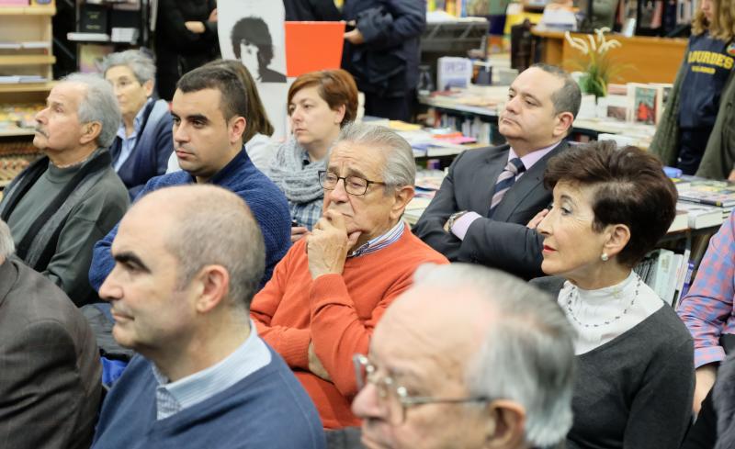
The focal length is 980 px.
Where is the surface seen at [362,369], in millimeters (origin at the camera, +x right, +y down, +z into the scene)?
(-7, 215, 1453)

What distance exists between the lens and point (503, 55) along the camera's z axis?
402 inches

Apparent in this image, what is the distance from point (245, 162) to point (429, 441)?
81.2 inches

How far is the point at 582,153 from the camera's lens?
98.6 inches

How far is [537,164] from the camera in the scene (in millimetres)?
3441

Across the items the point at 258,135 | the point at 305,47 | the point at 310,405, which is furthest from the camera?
the point at 305,47

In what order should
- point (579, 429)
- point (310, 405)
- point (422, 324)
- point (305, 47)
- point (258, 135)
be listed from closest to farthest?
point (422, 324), point (310, 405), point (579, 429), point (258, 135), point (305, 47)

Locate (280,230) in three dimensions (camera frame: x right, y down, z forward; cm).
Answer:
(-28, 2, 314)

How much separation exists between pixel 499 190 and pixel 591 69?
127 inches

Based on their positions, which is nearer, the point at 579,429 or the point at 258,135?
the point at 579,429

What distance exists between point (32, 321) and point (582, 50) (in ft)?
17.0

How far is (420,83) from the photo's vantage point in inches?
293

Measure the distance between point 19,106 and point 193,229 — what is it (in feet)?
17.3

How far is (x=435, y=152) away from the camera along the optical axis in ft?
17.1

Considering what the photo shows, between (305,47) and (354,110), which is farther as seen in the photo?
(305,47)

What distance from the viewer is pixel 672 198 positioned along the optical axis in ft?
7.98

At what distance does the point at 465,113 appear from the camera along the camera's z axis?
699cm

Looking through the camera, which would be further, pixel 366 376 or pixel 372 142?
pixel 372 142

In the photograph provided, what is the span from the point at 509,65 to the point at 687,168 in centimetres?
396

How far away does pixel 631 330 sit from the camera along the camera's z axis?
2289 millimetres

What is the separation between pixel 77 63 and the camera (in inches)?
269

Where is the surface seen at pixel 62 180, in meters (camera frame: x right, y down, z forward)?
(-1.17, -0.17, 3.77)

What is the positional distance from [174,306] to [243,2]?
138 inches
